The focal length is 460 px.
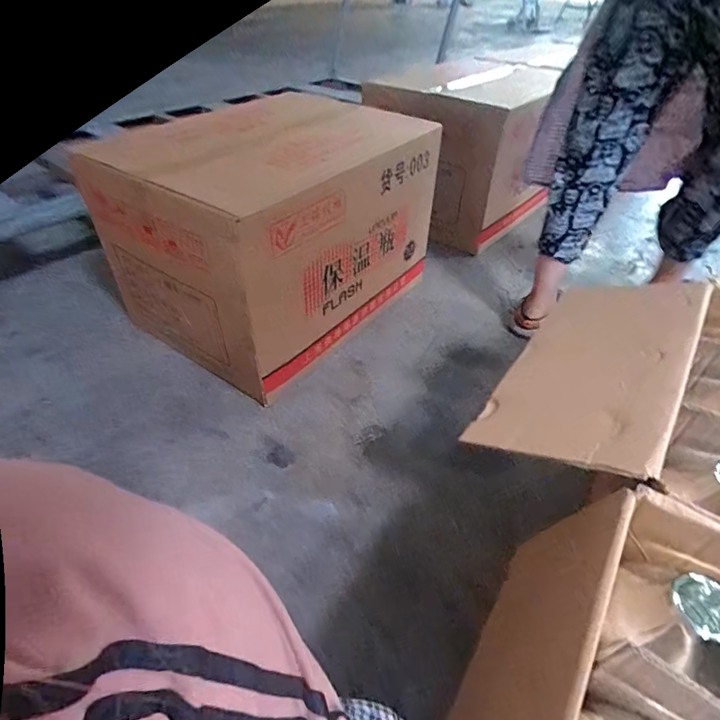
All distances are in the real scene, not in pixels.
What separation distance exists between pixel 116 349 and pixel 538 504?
97.4 cm

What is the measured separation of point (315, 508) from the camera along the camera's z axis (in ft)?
2.61

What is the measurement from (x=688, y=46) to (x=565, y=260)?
1.368ft

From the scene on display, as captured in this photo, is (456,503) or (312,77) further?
(312,77)

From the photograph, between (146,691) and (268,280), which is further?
(268,280)

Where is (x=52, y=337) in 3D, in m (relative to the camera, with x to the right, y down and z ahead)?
(-0.737, -0.053, 1.094)

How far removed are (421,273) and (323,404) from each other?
51.2 centimetres

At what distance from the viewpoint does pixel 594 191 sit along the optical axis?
37.39 inches

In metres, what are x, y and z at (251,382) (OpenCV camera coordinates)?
(-0.235, 0.050, 0.992)

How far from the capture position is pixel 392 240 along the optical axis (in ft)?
3.62

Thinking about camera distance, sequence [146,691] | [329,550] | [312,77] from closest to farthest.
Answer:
[146,691], [329,550], [312,77]

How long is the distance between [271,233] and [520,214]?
106.8 cm

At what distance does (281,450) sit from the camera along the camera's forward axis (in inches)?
34.92

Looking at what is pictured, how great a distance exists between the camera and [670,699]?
0.34 m

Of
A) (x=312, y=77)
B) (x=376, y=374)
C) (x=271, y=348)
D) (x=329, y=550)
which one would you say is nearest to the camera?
(x=329, y=550)

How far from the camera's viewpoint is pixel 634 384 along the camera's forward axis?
0.58m

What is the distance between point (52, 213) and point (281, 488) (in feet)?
3.31

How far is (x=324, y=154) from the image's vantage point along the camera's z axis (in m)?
0.90

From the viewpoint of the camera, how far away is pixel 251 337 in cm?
88.7

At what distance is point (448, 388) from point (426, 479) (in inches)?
9.85

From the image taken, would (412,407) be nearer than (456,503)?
No

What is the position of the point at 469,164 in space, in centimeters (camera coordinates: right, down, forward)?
(31.2, -55.7, 130.0)

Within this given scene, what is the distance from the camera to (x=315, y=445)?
897mm
